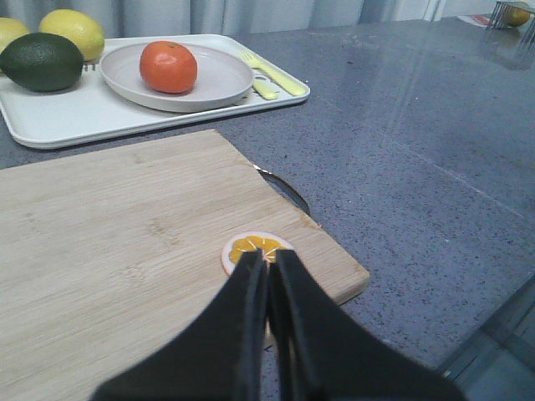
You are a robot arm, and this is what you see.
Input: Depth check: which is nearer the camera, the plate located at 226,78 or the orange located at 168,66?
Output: The orange is closest.
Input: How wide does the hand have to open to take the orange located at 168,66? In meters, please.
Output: About 0.069 meters across.
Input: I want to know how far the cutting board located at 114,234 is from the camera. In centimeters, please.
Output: The depth is 30.7 centimeters.
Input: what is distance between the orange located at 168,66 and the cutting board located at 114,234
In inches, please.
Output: 10.3 inches
